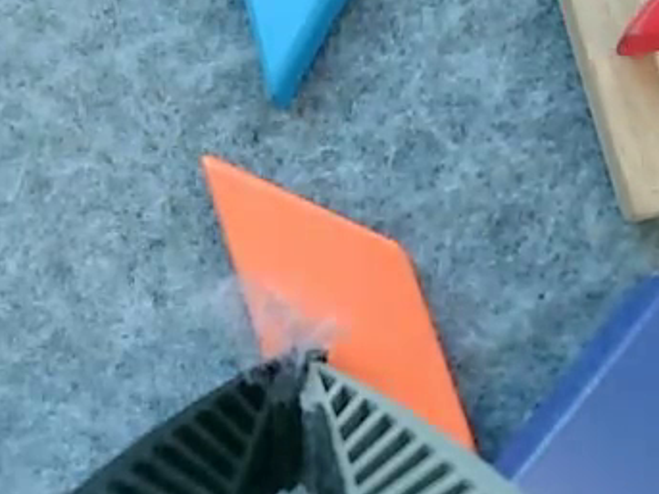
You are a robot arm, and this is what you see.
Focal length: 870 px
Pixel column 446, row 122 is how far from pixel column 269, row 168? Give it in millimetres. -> 29 mm
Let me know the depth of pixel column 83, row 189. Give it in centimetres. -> 14.5 cm
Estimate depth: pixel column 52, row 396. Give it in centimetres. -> 14.4 cm
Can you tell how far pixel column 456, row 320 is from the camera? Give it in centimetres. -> 13.4 cm
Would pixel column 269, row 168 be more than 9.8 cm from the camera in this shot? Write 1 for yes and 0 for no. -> 1
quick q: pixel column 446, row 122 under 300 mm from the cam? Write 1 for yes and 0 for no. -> 1
